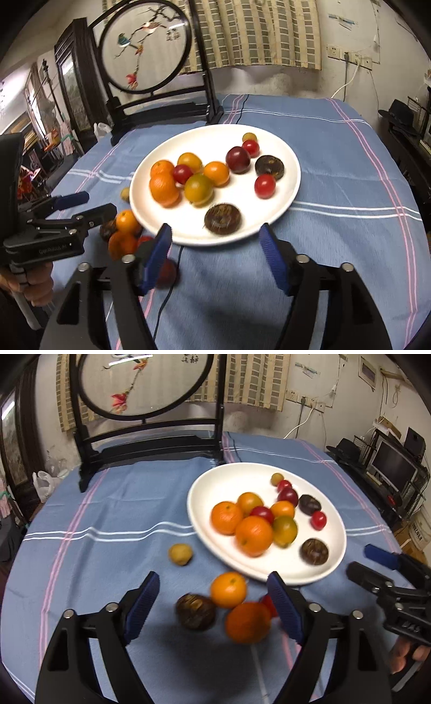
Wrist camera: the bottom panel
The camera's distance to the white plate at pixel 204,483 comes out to 0.263 m.
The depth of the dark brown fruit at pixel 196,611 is 0.142 m.
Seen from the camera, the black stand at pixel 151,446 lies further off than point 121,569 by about 0.148 m.
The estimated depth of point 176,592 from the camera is 0.173 m.
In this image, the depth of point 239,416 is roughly 0.860 m.
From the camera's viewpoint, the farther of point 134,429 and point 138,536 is point 134,429.
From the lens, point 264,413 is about 0.833 m away.
